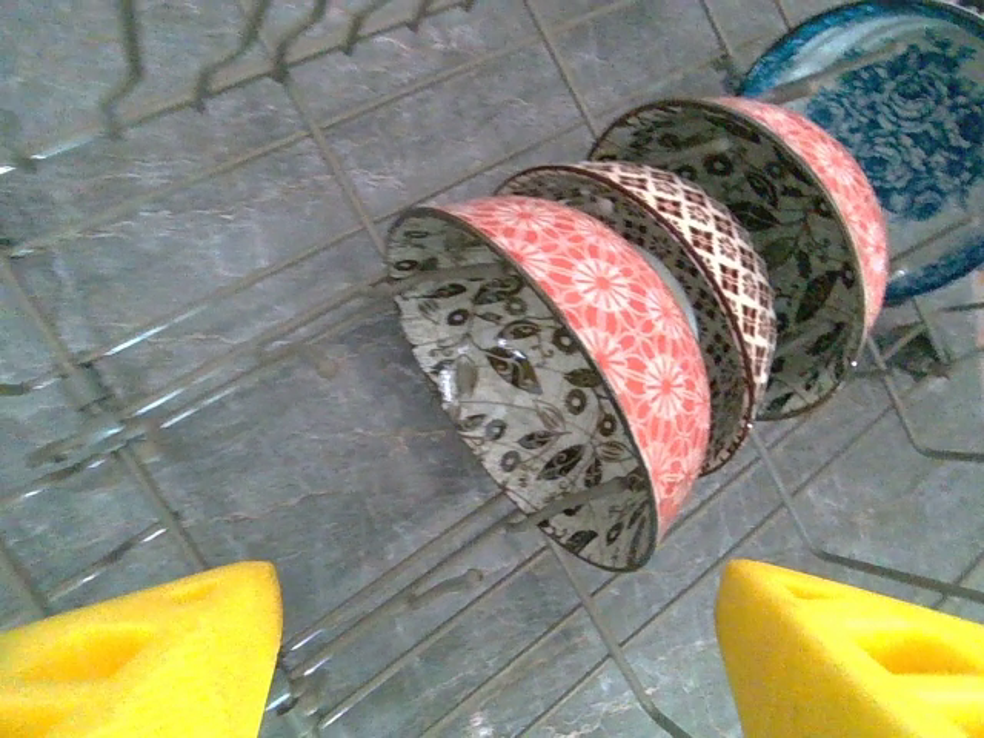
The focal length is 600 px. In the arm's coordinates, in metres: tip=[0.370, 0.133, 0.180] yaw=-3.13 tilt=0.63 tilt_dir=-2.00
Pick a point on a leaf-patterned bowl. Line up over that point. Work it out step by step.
Leaf-patterned bowl: at (558, 354)
Spot straight below the gripper: (379, 488)
Error right in the picture ≈ 0.056 m
Error up in the picture ≈ 0.051 m
Picture right, in the arm's axes = (cos(yaw), sin(yaw)) = (cos(-3.13), sin(-3.13)) = (-1.000, -0.012)
Picture up, in the arm's axes = (-sin(yaw), cos(yaw)) = (0.012, -1.000)
Move = error right × picture right + error up × picture up = 0.056 × (-1.000, -0.012) + 0.051 × (0.012, -1.000) = (-0.055, -0.052) m
New position = tip + move = (0.370, 0.133) + (-0.055, -0.052) = (0.315, 0.081) m
Distance to move = √((-0.055)² + (-0.052)²) = 0.076 m
Lined up before the move (within 0.02 m)? 0.076 ≥ 0.02, so no
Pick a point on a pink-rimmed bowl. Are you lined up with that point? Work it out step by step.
Pink-rimmed bowl: at (804, 200)
Spot straight below the gripper: (379, 488)
Error right in the picture ≈ 0.137 m
Error up in the picture ≈ 0.106 m
Picture right, in the arm's axes = (cos(yaw), sin(yaw)) = (cos(-3.13), sin(-3.13)) = (-1.000, -0.012)
Picture up, in the arm's axes = (-sin(yaw), cos(yaw)) = (0.012, -1.000)
Move = error right × picture right + error up × picture up = 0.137 × (-1.000, -0.012) + 0.106 × (0.012, -1.000) = (-0.136, -0.108) m
New position = tip + move = (0.370, 0.133) + (-0.136, -0.108) = (0.234, 0.025) m
Distance to move = √((-0.136)² + (-0.108)²) = 0.174 m
Lined up (within 0.02 m)? 0.174 ≥ 0.02, so no
